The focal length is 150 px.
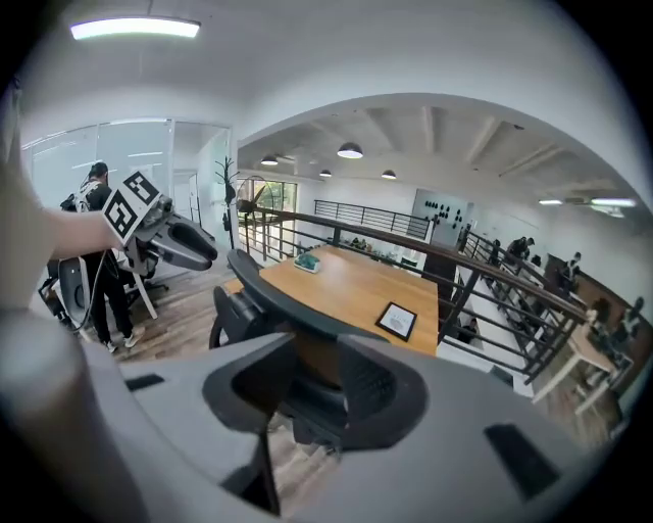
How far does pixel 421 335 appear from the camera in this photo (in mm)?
561

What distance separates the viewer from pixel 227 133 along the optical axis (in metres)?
1.828

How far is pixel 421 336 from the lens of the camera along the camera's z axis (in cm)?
55.7

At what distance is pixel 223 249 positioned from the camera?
283.1 centimetres
